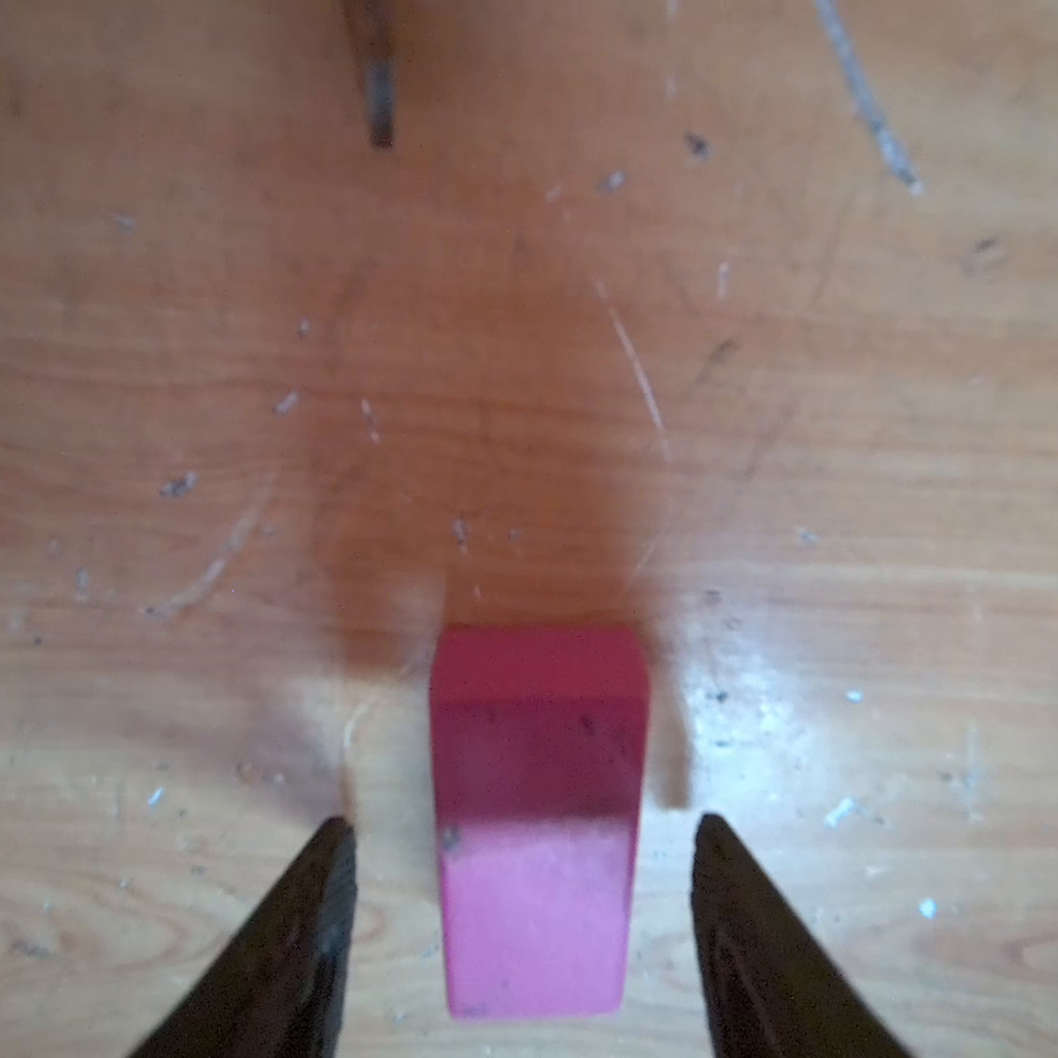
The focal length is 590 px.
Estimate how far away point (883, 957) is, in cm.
11.7
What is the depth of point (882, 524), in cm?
8.4
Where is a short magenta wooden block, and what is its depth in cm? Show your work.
Pixel: (537, 914)
Endpoints: (436, 822), (638, 822)
Size in pixels = 638 - 436 = 202 px
Real size ≈ 2.8 cm
Depth = focal length * real size / size in pixels = 590 * 2.8 / 202 = 8.2 cm
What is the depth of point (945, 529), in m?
0.085
